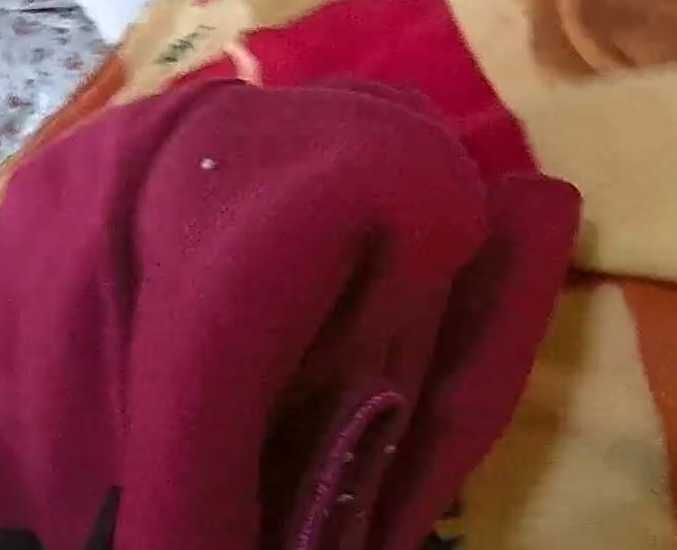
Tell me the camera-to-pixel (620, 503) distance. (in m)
0.124
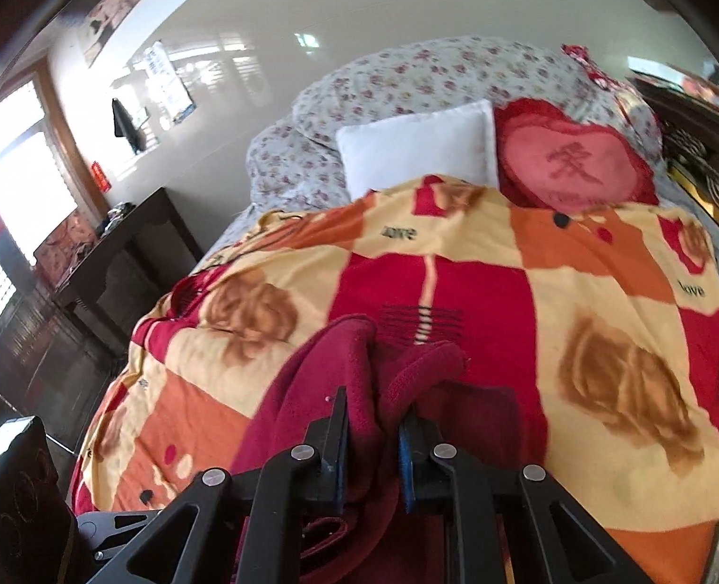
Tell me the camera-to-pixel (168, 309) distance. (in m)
0.572
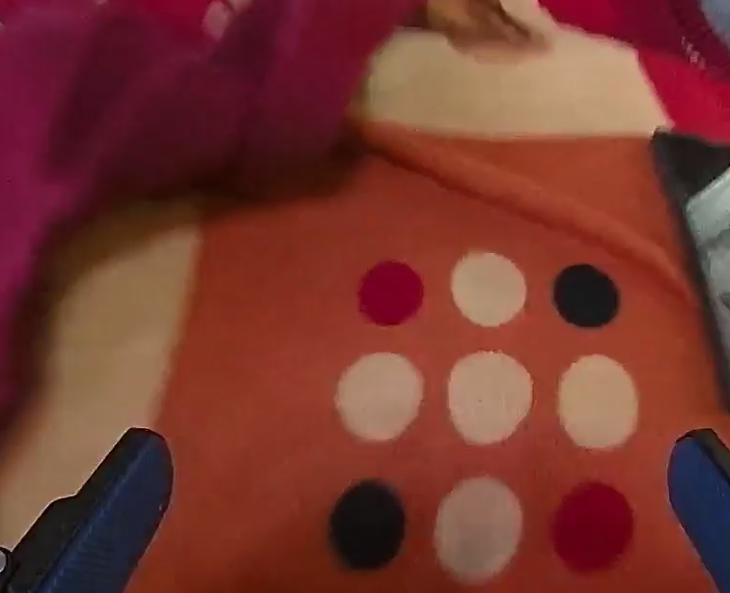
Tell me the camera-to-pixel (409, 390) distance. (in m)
0.206
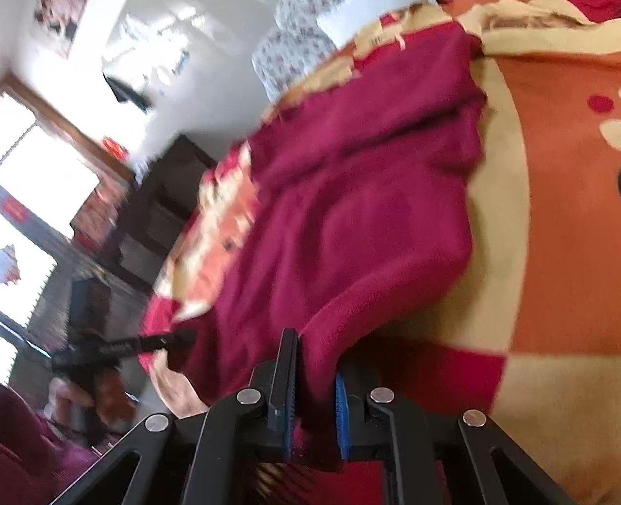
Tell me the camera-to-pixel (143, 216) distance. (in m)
1.568
